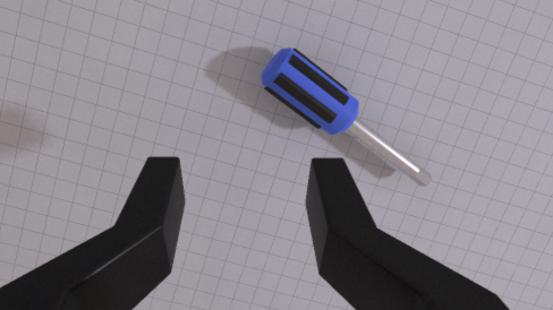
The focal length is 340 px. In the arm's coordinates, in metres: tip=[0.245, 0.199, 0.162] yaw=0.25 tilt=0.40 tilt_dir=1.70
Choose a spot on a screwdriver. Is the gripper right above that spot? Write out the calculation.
Screwdriver: pixel (329, 106)
Spot straight below the gripper: (237, 122)
Error right in the picture ≈ 0.043 m
Error up in the picture ≈ 0.013 m
Picture right, in the arm's axes = (cos(yaw), sin(yaw)) = (cos(0.25), sin(0.25)) = (0.969, 0.247)
Picture up, in the arm's axes = (-sin(yaw), cos(yaw)) = (-0.247, 0.969)
Move = error right × picture right + error up × picture up = 0.043 × (0.969, 0.247) + 0.013 × (-0.247, 0.969) = (0.038, 0.023) m
Target = tip + move = (0.245, 0.199) + (0.038, 0.023) = (0.283, 0.222) m
Length of the move = √(0.038² + 0.023²) = 0.044 m
Lined up (within 0.02 m)? 0.044 ≥ 0.02, so no
